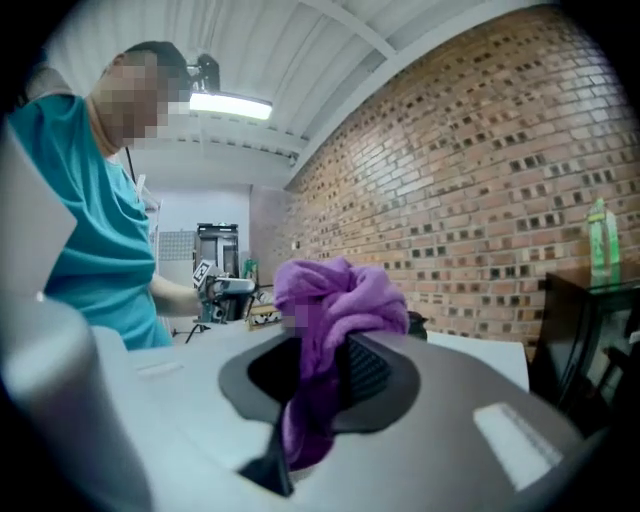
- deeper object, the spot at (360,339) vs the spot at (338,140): The spot at (338,140)
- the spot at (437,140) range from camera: 564 mm
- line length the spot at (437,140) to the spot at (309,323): 986 mm
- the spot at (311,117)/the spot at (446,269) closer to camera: The spot at (446,269)
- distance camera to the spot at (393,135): 777 mm
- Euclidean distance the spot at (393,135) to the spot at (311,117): 1306 mm
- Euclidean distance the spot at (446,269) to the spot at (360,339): 775 mm
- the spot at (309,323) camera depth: 93 mm
